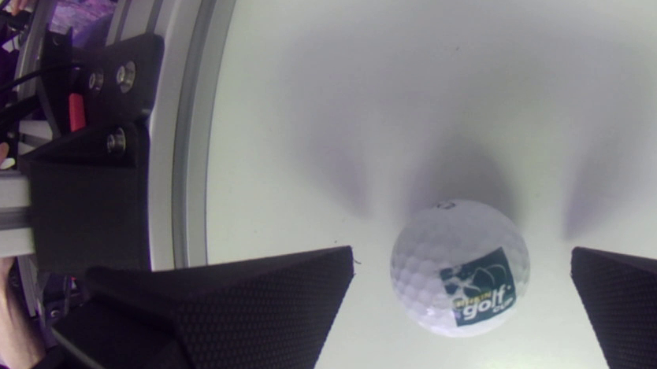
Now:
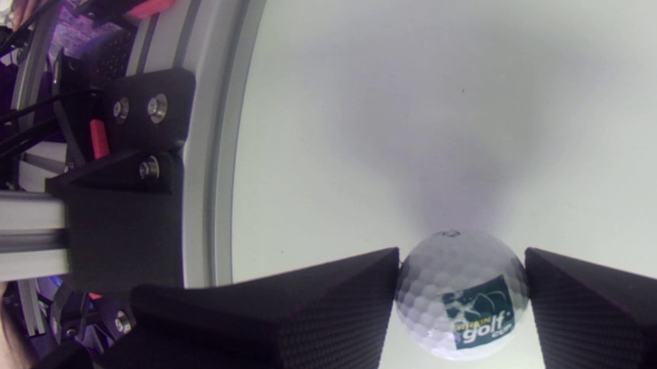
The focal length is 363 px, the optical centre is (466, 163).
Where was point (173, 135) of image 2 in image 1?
[140, 104]
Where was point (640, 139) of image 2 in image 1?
out of view
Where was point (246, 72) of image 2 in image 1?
[225, 38]
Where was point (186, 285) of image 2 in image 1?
[152, 268]
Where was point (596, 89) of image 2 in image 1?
[618, 52]
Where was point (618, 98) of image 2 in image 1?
[644, 65]
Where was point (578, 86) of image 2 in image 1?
[597, 49]
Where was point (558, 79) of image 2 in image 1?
[573, 39]
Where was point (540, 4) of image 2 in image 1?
out of view
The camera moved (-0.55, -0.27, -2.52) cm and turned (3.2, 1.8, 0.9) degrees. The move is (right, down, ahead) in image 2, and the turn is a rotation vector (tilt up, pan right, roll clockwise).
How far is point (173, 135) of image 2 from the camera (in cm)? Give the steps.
Same point in image 1: (140, 104)
Lens distortion: too large to triangulate
Depth by eye ~ 12.3 cm
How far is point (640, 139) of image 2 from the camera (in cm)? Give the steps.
Same point in image 1: out of view, so can't triangulate
Depth by eye ~ 15.4 cm
